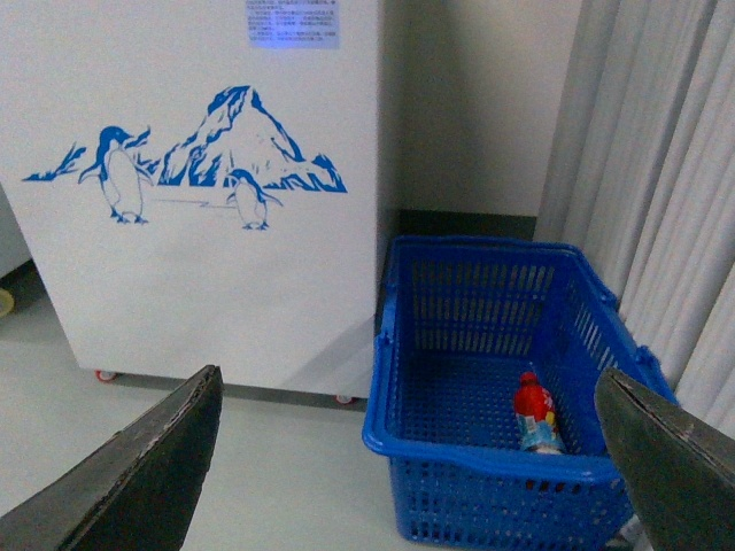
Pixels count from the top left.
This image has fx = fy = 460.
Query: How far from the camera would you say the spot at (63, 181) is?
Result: Around 59.9 cm.
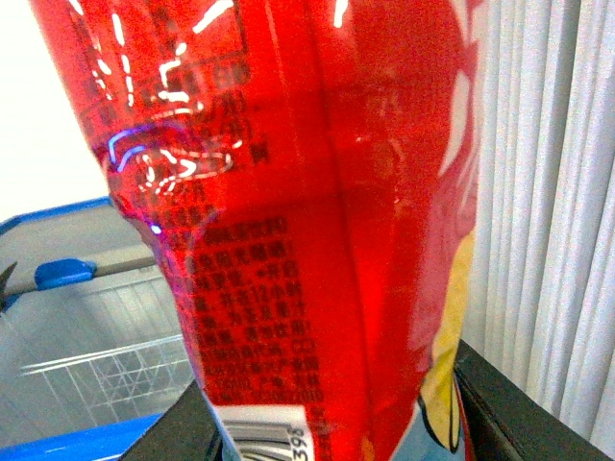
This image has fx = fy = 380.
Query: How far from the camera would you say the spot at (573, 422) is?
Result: Around 46.4 cm.
